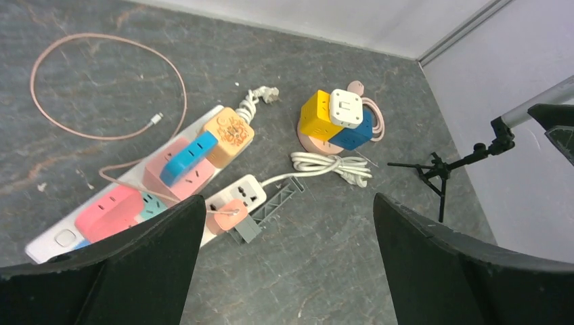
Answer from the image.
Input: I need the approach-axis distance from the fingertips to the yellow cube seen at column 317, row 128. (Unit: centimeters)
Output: Around 29.0 centimeters
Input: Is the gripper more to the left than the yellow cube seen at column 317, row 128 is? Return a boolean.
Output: True
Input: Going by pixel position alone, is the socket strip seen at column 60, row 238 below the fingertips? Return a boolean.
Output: True
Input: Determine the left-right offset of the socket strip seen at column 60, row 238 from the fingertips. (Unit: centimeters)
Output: 24.3 centimeters left
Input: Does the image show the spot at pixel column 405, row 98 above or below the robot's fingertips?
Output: Above
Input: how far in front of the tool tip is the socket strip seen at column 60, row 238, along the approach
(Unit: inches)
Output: Around 2.2 inches
